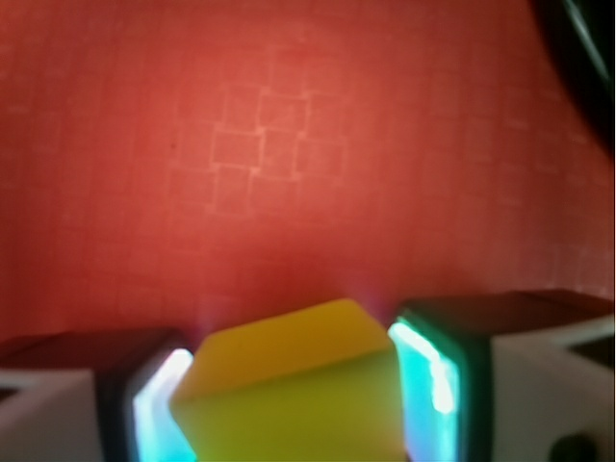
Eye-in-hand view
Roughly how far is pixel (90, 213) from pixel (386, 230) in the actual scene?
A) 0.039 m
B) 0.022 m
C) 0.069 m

C

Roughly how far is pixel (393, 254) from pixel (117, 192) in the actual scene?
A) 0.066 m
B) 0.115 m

A

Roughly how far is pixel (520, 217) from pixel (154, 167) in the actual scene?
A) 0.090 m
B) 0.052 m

A

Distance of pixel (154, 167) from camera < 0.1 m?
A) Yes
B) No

A

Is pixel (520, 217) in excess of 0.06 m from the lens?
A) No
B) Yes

B

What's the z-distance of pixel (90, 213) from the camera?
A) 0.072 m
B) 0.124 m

A

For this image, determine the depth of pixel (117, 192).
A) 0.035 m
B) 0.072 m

B

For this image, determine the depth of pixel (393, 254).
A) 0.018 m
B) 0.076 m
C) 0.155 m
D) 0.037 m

B

